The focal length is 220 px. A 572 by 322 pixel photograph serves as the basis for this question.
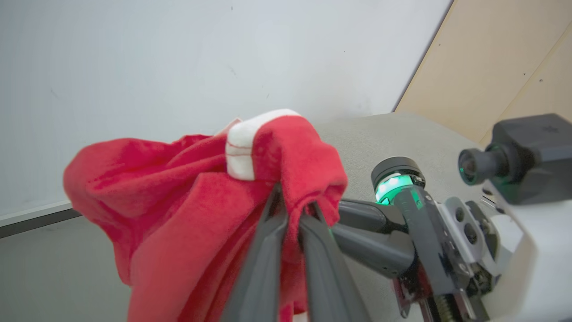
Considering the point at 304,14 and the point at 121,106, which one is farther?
the point at 304,14

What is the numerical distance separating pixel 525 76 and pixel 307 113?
824mm

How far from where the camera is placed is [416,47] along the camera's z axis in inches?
52.67

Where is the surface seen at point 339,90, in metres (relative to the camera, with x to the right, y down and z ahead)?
(0.266, -0.396, 1.079)

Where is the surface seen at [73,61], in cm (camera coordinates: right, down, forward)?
(-45.1, -22.9, 43.5)

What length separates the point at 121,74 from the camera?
50.2 centimetres

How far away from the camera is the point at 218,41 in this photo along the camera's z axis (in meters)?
0.604

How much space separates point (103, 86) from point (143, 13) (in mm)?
191

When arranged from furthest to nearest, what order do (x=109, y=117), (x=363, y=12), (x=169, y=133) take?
(x=363, y=12) > (x=169, y=133) > (x=109, y=117)

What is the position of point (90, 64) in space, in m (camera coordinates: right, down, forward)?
(-0.429, -0.232, 0.454)

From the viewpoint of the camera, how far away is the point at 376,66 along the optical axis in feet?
3.837

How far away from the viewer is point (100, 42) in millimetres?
447

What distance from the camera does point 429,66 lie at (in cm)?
120.7

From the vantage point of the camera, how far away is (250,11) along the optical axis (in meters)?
0.614

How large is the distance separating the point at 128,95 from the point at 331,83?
800mm

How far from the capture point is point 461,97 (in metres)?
1.024

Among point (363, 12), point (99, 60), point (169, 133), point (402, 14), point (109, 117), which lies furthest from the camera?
point (402, 14)

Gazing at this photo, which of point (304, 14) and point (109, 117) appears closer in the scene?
point (109, 117)

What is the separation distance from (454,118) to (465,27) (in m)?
0.426

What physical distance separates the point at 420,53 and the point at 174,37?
152.8cm

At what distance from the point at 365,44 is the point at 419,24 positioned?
0.512 m

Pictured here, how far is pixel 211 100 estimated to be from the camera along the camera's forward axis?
687mm

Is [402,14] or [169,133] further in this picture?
[402,14]
